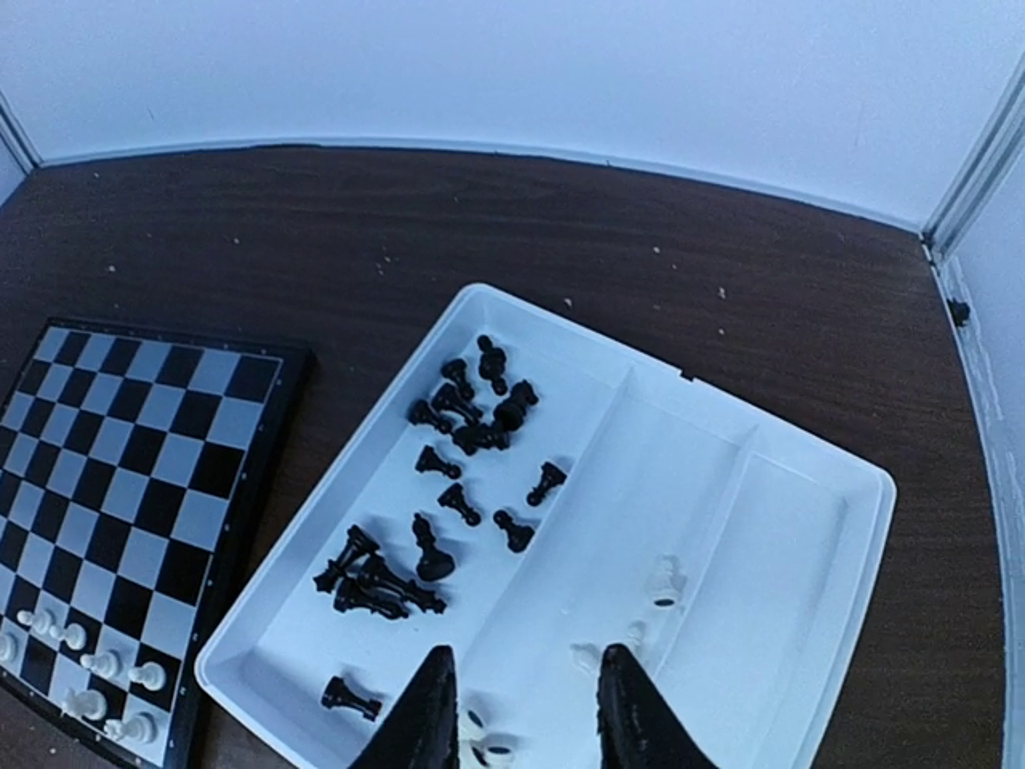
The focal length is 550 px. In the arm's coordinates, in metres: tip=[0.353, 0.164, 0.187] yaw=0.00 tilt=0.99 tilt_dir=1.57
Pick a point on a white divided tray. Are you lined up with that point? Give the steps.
White divided tray: at (771, 519)
Where the gripper would land if lowered straight down: (534, 685)
Offset right in the picture ≈ 0.137 m
Offset up in the picture ≈ 0.080 m
Picture right, in the arm's axes = (cos(yaw), sin(yaw)) = (cos(0.00), sin(0.00)) = (1.000, 0.000)
Picture up, in the arm's axes = (-sin(yaw), cos(yaw)) = (0.000, 1.000)
Move = offset right * picture right + offset up * picture up = 0.137 * (1.000, 0.000) + 0.080 * (0.000, 1.000) = (0.137, 0.080) m
Goal = tip + move = (0.353, 0.164) + (0.137, 0.080) = (0.490, 0.244) m
Distance to move = sqrt(0.137^2 + 0.080^2) = 0.159 m
Lined up (within 0.02 m)? 0.159 >= 0.02, so no
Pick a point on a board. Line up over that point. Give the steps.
Board: at (140, 433)
Where the gripper would land if lowered straight down: (534, 685)
Offset right in the picture ≈ -0.252 m
Offset up in the picture ≈ 0.130 m
Picture right, in the arm's axes = (cos(yaw), sin(yaw)) = (cos(0.00), sin(0.00)) = (1.000, 0.000)
Picture up, in the arm's axes = (-sin(yaw), cos(yaw)) = (0.000, 1.000)
Move = offset right * picture right + offset up * picture up = -0.252 * (1.000, 0.000) + 0.130 * (0.000, 1.000) = (-0.252, 0.130) m
Goal = tip + move = (0.353, 0.164) + (-0.252, 0.130) = (0.101, 0.294) m
Distance to move = sqrt((-0.252)^2 + 0.130^2) = 0.284 m
Lined up to begin with (within 0.02 m)? 0.284 >= 0.02, so no
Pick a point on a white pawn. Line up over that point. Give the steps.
White pawn: at (151, 673)
Where the gripper would land if lowered straight down: (534, 685)
Offset right in the picture ≈ -0.200 m
Offset up in the picture ≈ -0.016 m, ignoring height (the point only appears above the landing spot because of the viewpoint)
Picture right, in the arm's axes = (cos(yaw), sin(yaw)) = (cos(0.00), sin(0.00)) = (1.000, 0.000)
Picture up, in the arm's axes = (-sin(yaw), cos(yaw)) = (0.000, 1.000)
Move = offset right * picture right + offset up * picture up = -0.200 * (1.000, 0.000) + (-0.016) * (0.000, 1.000) = (-0.200, -0.016) m
Goal = tip + move = (0.353, 0.164) + (-0.200, -0.016) = (0.153, 0.148) m
Distance to move = sqrt((-0.200)^2 + (-0.016)^2) = 0.201 m
Lined up to begin with (within 0.02 m)? 0.201 >= 0.02, so no
